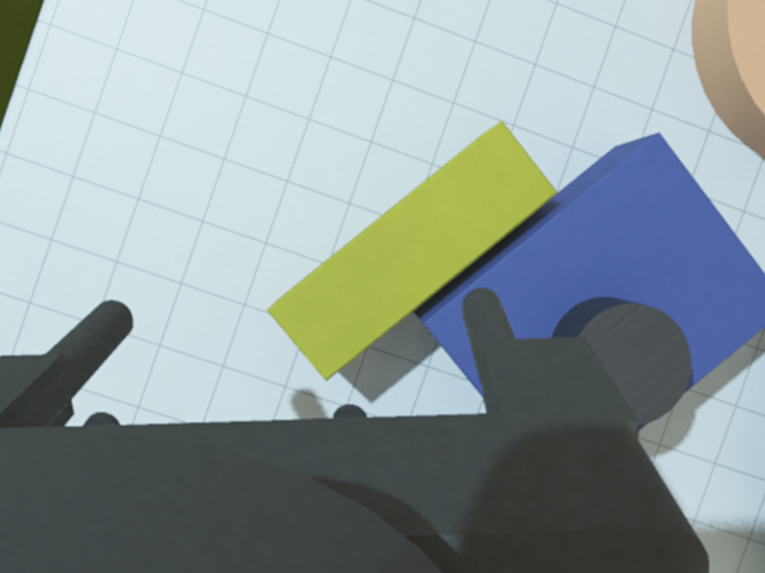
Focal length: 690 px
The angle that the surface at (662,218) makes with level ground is 0°.
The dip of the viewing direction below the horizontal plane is 84°.
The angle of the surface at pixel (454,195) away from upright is 90°.
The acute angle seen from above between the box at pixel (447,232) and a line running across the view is 39°.
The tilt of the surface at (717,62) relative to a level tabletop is 90°.
